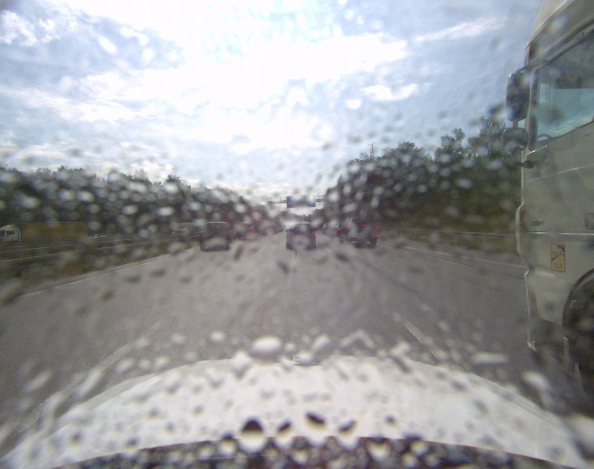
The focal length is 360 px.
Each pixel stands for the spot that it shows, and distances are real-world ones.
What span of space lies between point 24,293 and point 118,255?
6985 millimetres

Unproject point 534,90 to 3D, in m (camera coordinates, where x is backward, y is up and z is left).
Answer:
(-2.84, 1.15, -1.93)

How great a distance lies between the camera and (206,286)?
8747 millimetres

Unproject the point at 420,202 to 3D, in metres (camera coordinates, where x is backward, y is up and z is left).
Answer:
(-50.30, 4.50, -17.60)

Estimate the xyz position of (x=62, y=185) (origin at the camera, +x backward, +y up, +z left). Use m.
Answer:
(-77.75, 10.71, 51.06)

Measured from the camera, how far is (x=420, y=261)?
1306 centimetres

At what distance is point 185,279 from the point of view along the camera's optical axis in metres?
10.1

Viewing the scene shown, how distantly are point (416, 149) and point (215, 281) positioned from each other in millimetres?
49143

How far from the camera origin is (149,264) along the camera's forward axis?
1409 centimetres

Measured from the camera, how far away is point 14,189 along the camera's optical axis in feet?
239

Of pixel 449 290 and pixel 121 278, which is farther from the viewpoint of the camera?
pixel 121 278

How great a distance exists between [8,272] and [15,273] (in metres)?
0.77

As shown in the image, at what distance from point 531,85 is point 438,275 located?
7483 mm

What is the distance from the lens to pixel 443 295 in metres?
7.26

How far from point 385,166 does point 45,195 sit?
7321 cm

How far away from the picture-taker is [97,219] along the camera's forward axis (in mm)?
61812

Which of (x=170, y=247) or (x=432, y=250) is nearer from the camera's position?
(x=432, y=250)

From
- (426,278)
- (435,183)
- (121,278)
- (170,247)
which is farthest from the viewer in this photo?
(435,183)

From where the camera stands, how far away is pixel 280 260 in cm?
1462

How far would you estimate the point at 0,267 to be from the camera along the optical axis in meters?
8.93

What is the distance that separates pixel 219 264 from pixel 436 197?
4425 cm

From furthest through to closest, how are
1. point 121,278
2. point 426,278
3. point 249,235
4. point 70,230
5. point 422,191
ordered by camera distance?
point 70,230 → point 422,191 → point 249,235 → point 121,278 → point 426,278

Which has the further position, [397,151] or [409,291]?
[397,151]
